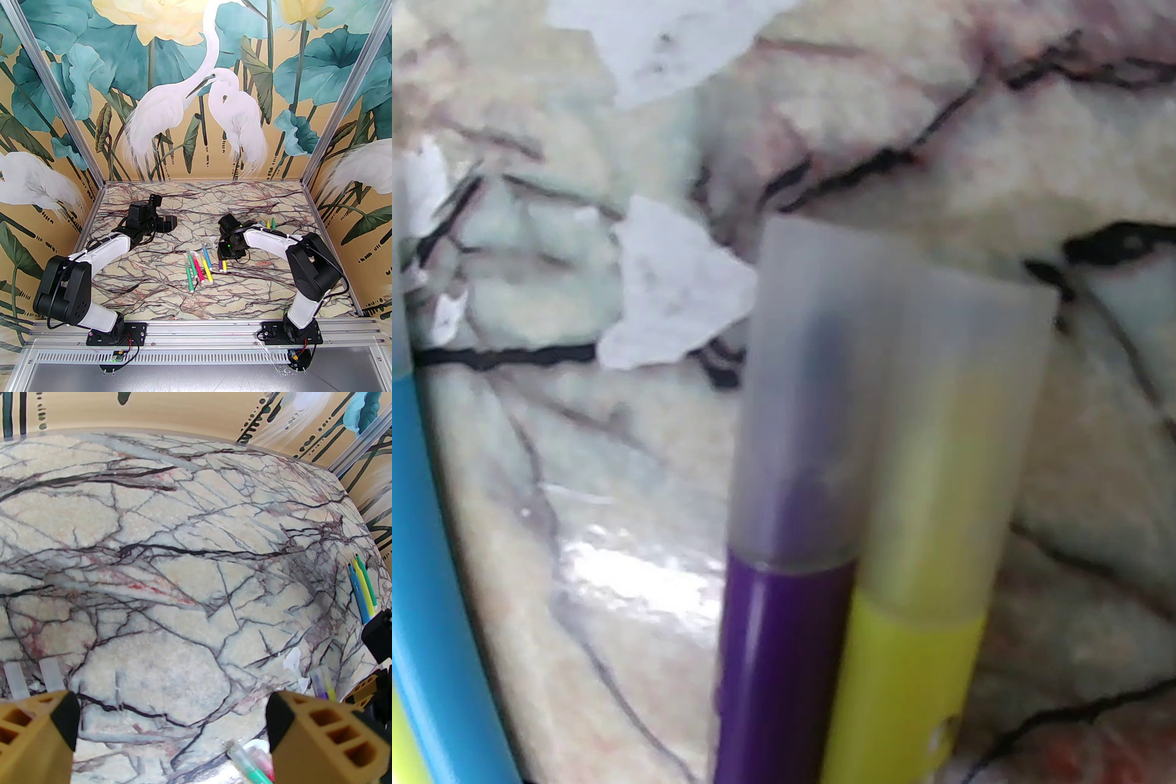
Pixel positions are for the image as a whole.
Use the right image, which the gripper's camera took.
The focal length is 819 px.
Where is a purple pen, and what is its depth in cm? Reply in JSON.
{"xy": [777, 701], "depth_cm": 8.9}
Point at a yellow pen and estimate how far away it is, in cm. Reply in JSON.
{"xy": [900, 724], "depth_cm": 8.6}
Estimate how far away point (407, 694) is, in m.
0.104
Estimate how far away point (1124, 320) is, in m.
0.083
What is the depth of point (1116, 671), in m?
0.093
